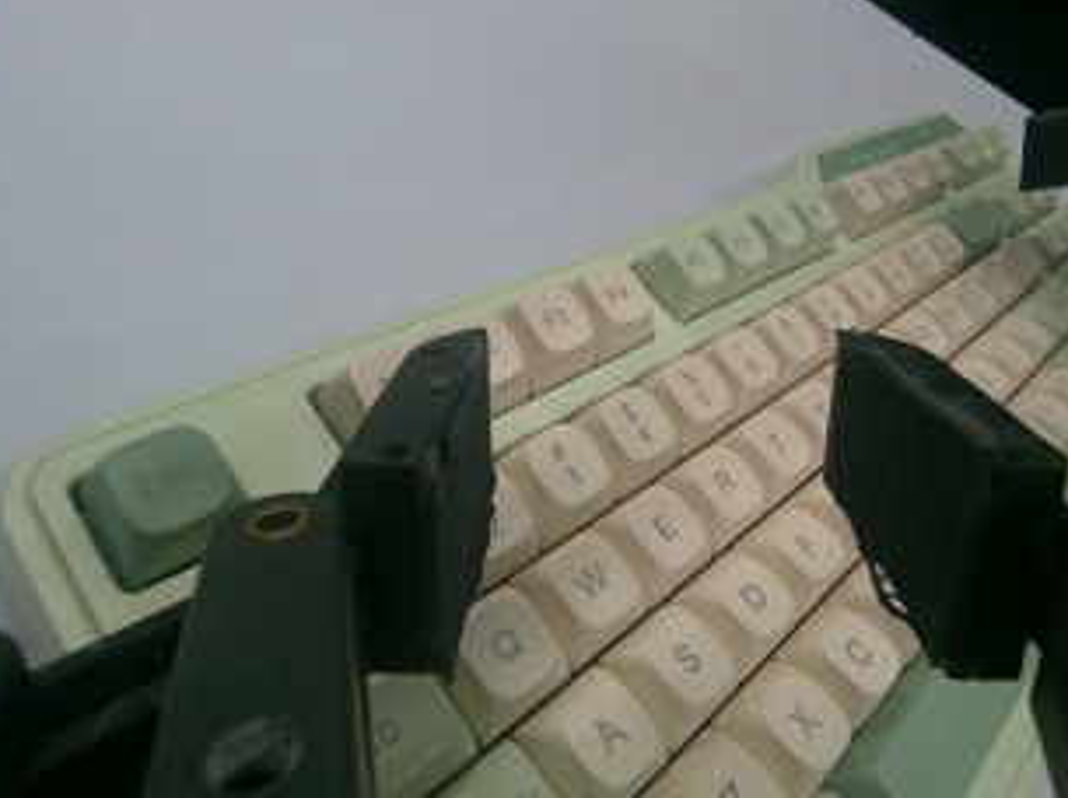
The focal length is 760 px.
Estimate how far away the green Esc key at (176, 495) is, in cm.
10.4
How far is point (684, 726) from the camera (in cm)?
11.6
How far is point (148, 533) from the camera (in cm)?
10.1
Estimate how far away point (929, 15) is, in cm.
58.3
